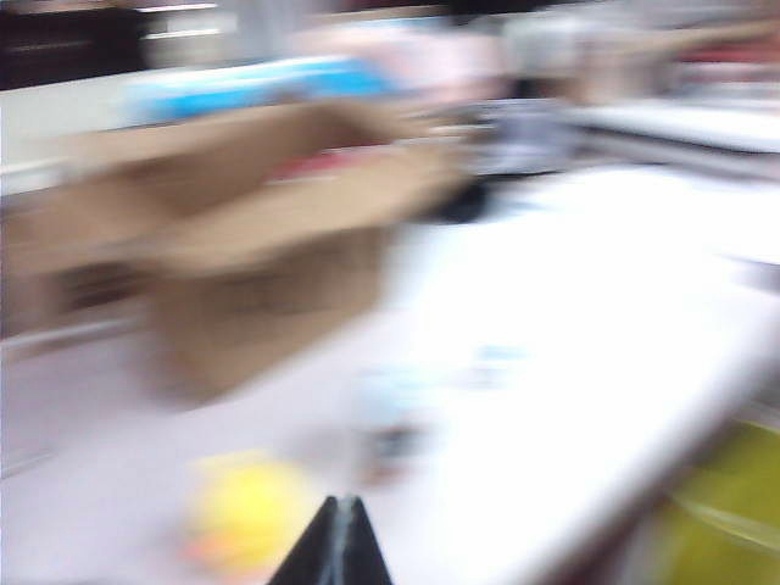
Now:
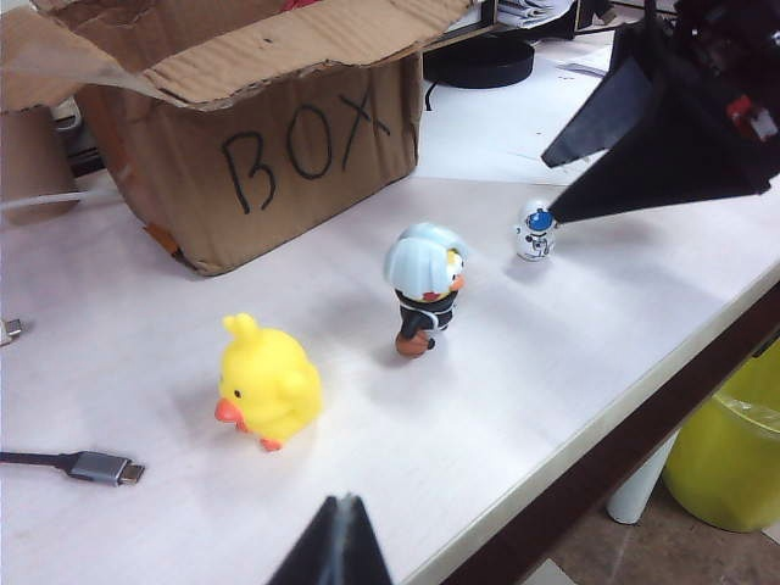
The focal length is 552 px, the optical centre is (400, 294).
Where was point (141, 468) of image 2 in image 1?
out of view
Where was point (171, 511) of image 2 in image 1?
out of view
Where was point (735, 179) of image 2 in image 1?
moved
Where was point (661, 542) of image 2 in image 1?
out of view
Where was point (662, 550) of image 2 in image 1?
out of view
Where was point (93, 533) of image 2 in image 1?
out of view
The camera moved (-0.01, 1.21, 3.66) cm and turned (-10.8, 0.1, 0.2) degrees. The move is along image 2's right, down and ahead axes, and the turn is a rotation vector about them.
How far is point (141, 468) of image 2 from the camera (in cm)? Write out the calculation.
In image 1: out of view, so can't triangulate
Depth ≈ 23.2 cm
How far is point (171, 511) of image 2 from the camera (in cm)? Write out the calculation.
In image 1: out of view, so can't triangulate
Depth ≈ 22.0 cm
